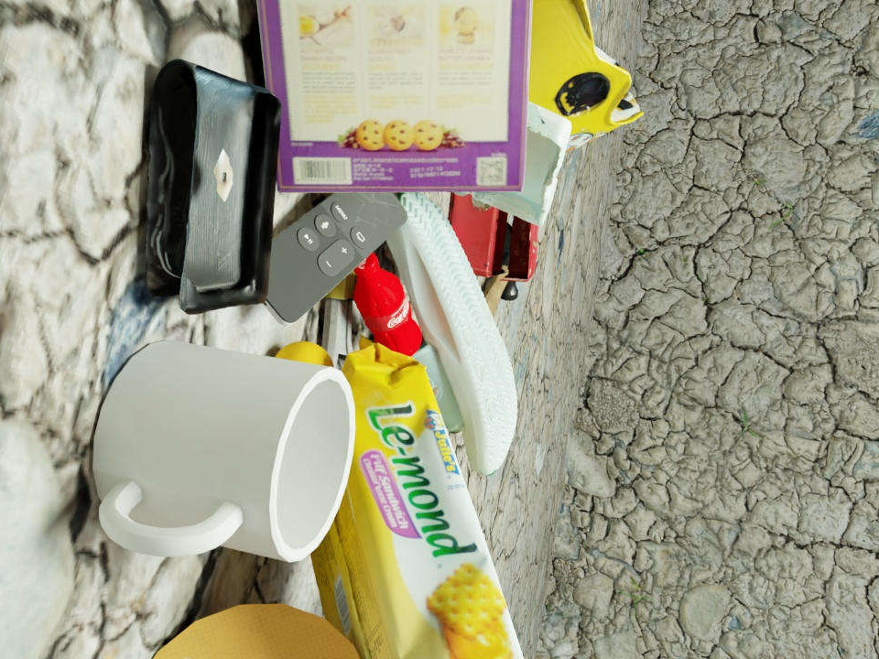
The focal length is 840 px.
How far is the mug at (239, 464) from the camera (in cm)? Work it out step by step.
Opposite edges: (92, 451), (353, 451)
Actual span ≈ 12.2 cm
Span in pixels = 353 - 92 = 261 px
Depth = focal length * actual span / span in pixels = 840 * 12.2 / 261 = 39.3 cm
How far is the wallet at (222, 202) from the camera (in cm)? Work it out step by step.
Opposite edges: (207, 68), (191, 314)
Actual span ≈ 12.2 cm
Span in pixels = sqrt((207 - 191)^2 + (314 - 68)^2) = 247 px
Depth = focal length * actual span / span in pixels = 840 * 12.2 / 247 = 41.5 cm
